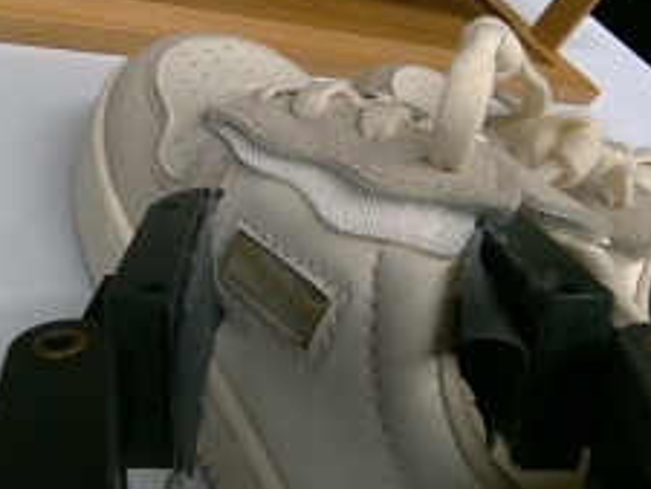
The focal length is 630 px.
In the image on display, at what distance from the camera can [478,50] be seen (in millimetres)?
93

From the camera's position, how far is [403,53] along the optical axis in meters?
0.272

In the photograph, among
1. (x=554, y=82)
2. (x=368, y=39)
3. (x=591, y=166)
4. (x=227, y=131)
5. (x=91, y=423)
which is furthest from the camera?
(x=554, y=82)

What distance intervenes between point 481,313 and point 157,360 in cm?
4.1

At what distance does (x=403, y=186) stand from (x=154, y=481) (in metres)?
0.062

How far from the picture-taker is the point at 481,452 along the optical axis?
0.261 feet

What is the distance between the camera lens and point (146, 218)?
8.9 centimetres

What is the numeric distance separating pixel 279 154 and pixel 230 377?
1.38 inches

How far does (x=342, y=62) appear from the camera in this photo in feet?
0.815

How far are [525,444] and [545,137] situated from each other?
2.81 inches

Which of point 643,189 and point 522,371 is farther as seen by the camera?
point 643,189

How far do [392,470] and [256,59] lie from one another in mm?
109

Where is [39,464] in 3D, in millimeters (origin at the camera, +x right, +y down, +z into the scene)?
(-24, 18, 51)

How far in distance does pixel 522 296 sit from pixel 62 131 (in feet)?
0.427

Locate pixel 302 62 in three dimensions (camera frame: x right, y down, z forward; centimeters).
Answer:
(-0.9, -7.0, 23.9)

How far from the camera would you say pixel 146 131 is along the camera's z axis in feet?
0.406

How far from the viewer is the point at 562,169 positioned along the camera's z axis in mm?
129

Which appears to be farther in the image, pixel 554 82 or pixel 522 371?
pixel 554 82

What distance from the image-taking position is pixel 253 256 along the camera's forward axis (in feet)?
0.309

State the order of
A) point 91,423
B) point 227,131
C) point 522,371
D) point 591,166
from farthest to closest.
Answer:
point 591,166 > point 227,131 > point 522,371 > point 91,423

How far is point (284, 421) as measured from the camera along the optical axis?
0.297ft

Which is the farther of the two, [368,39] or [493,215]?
[368,39]

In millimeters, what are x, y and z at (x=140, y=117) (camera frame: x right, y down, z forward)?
(-38, -26, 127)
